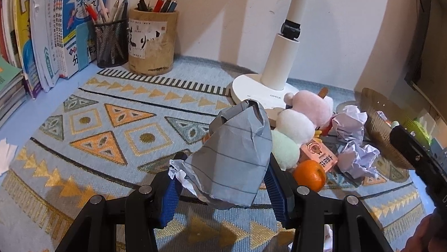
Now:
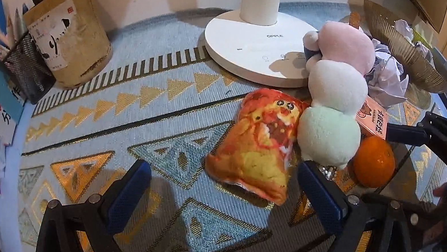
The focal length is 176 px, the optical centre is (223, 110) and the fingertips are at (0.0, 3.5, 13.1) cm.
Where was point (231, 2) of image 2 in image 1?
[258, 68]
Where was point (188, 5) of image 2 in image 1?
[230, 60]
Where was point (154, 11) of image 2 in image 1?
[207, 55]
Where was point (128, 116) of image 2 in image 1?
[171, 103]
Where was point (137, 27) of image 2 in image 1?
[193, 60]
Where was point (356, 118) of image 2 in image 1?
[301, 147]
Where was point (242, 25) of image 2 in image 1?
[258, 84]
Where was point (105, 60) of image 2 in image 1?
[166, 70]
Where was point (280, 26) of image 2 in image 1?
[283, 93]
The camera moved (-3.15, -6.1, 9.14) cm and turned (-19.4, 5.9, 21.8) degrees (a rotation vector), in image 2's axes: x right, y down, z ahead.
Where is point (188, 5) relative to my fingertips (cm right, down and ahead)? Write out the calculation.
Same point in image 1: (230, 60)
Lens distortion: too large to triangulate
Depth ~ 22.2 cm
Right of the camera ~ -5.3 cm
Down from the camera ~ -15.5 cm
From the fingertips = (right, down, depth) - fingertips = (-5.3, -15.5, 22.2) - (0.0, 3.5, 13.1) = (-5.3, -19.0, 9.1) cm
Is that point where the fingertips would close? no
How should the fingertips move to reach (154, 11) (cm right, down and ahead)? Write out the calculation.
Same point in image 1: (207, 55)
Lens distortion: too large to triangulate
Depth ~ 21.2 cm
Right of the camera ~ -10.1 cm
Down from the camera ~ -14.3 cm
From the fingertips = (right, down, depth) - fingertips = (-10.1, -14.3, 21.2) - (0.0, 3.5, 13.1) = (-10.1, -17.8, 8.1) cm
Is that point where the fingertips would close? no
